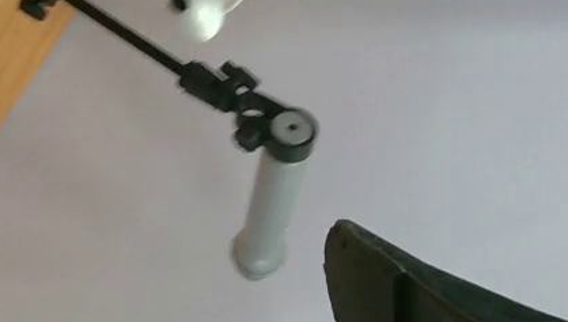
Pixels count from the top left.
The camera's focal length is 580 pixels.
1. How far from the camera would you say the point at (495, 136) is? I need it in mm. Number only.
724
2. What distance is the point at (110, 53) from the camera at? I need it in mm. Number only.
733
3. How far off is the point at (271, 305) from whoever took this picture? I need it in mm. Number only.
707
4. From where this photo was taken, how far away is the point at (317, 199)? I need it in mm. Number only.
718
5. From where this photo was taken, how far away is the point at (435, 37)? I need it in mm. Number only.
736
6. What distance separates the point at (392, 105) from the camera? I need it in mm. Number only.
728
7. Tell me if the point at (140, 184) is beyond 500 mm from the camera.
Yes.
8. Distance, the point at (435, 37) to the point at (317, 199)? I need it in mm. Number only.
238
